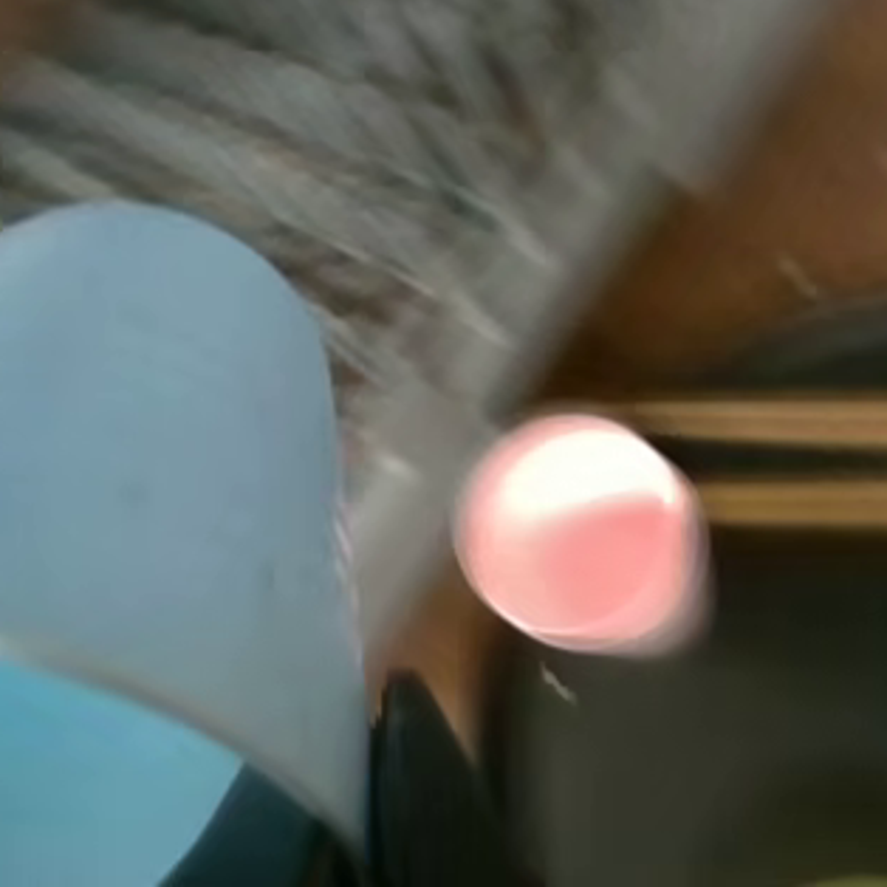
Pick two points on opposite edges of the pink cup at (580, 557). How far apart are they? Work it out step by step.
Real size ≈ 8.2 cm
Edges: (580, 416), (580, 651)
Size in the image = 651 - 416 = 235 px
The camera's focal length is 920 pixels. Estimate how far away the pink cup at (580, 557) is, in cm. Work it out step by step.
Distance = focal length × real size / size in the image = 920 × 8.2 / 235 = 32.1 cm
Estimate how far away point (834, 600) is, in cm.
34.5
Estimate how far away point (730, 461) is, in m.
0.382
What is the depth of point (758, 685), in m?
0.346
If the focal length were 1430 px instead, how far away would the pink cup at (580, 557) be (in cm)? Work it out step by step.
Distance = focal length × real size / size in the image = 1430 × 8.2 / 235 = 49.9 cm
